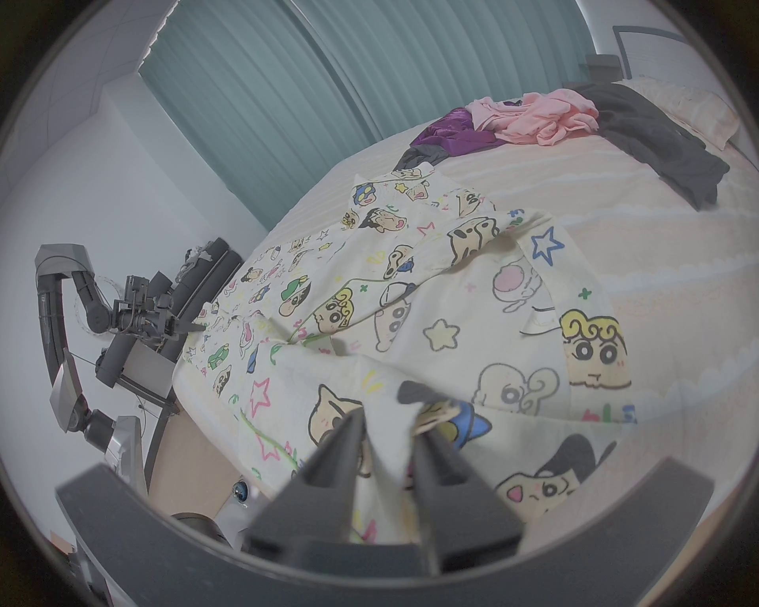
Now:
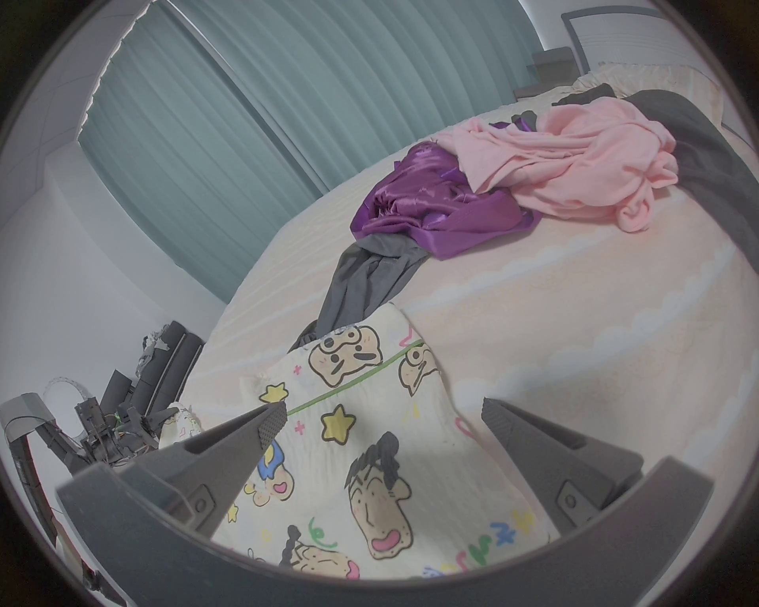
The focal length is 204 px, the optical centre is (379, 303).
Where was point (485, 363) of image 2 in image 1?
[461, 174]
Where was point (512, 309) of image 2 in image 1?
[476, 163]
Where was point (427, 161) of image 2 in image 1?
[457, 115]
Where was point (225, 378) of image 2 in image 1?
[308, 223]
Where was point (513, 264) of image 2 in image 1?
[483, 155]
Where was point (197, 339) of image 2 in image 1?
[237, 257]
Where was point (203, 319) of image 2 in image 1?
[246, 241]
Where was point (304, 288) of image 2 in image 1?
[374, 177]
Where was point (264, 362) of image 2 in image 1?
[348, 203]
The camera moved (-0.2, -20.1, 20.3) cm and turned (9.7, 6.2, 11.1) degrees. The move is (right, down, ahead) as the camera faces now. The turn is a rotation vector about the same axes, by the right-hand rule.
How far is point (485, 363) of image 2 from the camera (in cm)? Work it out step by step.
Match in image 1: (461, 174)
Lens distortion: too large to triangulate
Depth by eye ≈ 10.7 cm
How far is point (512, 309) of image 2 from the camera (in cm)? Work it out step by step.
Match in image 1: (476, 163)
Lens distortion: too large to triangulate
Depth by eye ≈ 11.6 cm
